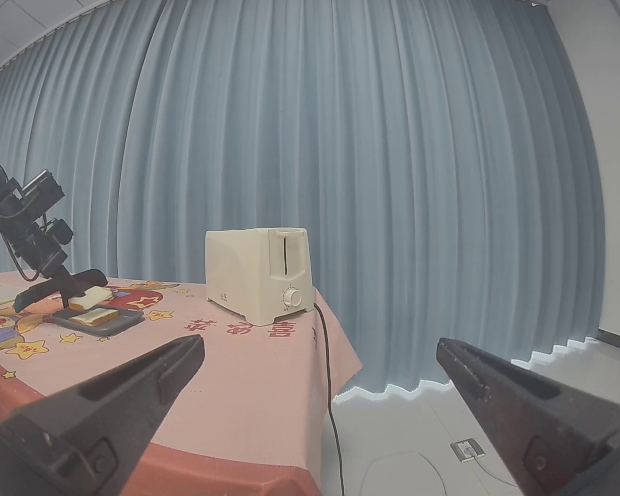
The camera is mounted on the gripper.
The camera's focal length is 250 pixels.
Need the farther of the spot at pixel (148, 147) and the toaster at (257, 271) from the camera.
the spot at pixel (148, 147)
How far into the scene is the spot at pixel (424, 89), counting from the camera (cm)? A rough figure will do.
roughly 115 cm
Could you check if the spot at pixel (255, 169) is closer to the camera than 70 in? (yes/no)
yes
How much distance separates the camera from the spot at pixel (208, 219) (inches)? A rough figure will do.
roughly 49 in
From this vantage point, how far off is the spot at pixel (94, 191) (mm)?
roughly 1232 mm
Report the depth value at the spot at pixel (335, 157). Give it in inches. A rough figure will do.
roughly 47 in
